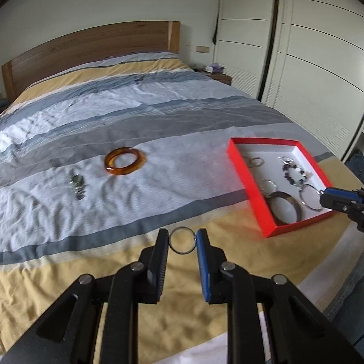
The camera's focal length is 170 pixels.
the metal watch at 78,184/the striped bedspread at 101,118 closer to camera - the metal watch
the box at 249,184 camera depth - 270 millimeters
viewer distance to the surface at 143,149 - 352 millimeters
farther target (the surface at 62,150, the surface at 114,91) - the surface at 114,91
nearer of the surface at 174,276 and the surface at 187,143 - the surface at 174,276
greater camera distance (the surface at 168,75, the surface at 171,45) - the surface at 171,45
